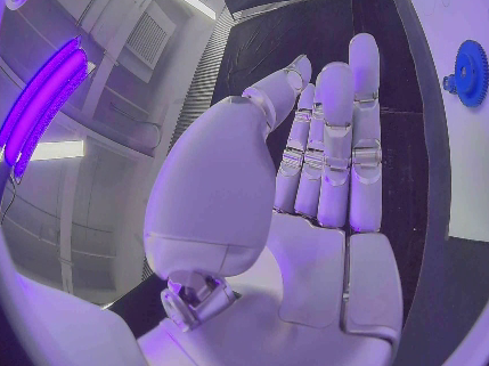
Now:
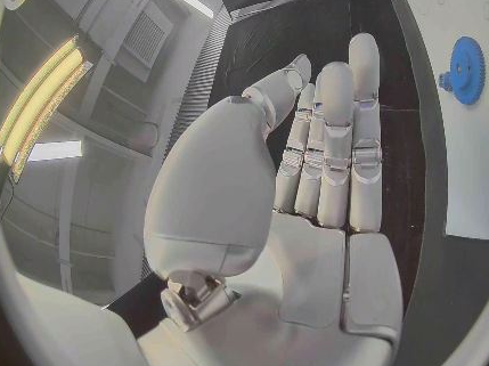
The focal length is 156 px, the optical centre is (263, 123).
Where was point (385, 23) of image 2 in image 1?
[388, 25]
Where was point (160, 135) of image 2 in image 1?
[162, 135]
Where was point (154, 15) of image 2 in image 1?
[156, 16]
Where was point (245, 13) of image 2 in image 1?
[248, 14]
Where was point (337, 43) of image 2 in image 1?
[339, 45]
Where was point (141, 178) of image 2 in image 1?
[143, 178]
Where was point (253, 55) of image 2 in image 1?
[256, 56]
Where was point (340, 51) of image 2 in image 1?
[341, 52]
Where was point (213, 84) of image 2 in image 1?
[216, 86]
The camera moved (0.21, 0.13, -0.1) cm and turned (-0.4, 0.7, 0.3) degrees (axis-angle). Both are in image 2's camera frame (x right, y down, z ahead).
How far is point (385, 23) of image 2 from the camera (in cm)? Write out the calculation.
Match in image 1: (388, 25)
Lens distortion: too large to triangulate
Depth ≈ 76.0 cm
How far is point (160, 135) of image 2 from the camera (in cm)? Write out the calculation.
Match in image 1: (162, 135)
Lens distortion: too large to triangulate
Depth ≈ 135.6 cm
